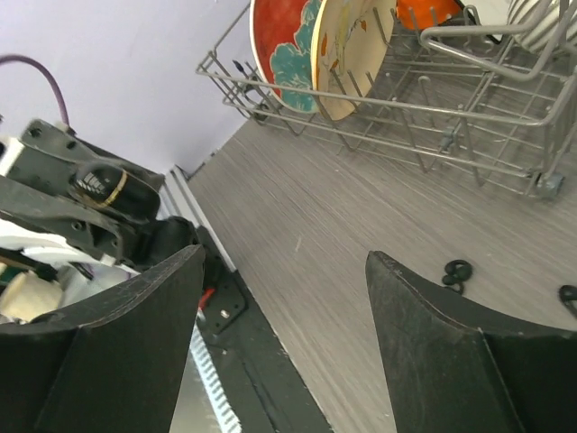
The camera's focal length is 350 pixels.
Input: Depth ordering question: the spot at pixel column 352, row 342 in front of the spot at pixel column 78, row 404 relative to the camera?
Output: no
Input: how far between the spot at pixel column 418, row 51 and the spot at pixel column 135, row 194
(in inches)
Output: 19.4
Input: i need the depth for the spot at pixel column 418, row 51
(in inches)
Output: 20.5
